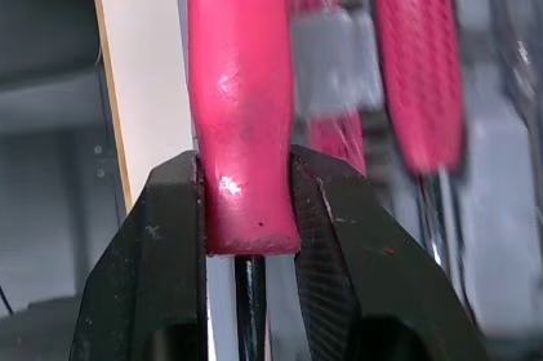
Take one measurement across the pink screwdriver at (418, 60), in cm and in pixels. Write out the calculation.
Real size ≈ 2.1 cm
Edge pixels: (384, 65), (458, 56)
Apparent size = √((458 - 384)² + (65 - 56)²) = 75 px
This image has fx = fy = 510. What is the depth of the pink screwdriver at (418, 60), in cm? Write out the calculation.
Depth = focal length · real size / apparent size = 510 · 2.1 / 75 = 14.3 cm
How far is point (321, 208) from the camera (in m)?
0.074
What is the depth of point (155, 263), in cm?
6.5
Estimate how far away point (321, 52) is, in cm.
15.6
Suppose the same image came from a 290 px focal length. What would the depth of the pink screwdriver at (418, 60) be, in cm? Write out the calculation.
Depth = focal length · real size / apparent size = 290 · 2.1 / 75 = 8.1 cm
